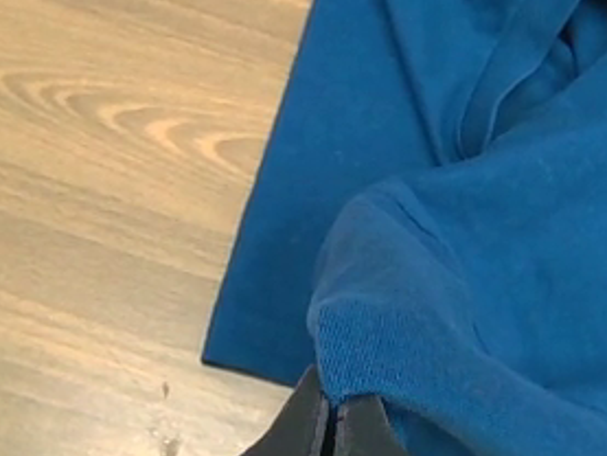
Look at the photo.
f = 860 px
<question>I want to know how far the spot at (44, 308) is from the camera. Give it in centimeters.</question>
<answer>34.7 centimeters</answer>
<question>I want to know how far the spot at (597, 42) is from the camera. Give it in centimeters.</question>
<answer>38.2 centimeters</answer>
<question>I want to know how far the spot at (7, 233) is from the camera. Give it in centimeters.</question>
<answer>35.8 centimeters</answer>
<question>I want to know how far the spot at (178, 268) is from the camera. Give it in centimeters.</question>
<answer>35.6 centimeters</answer>
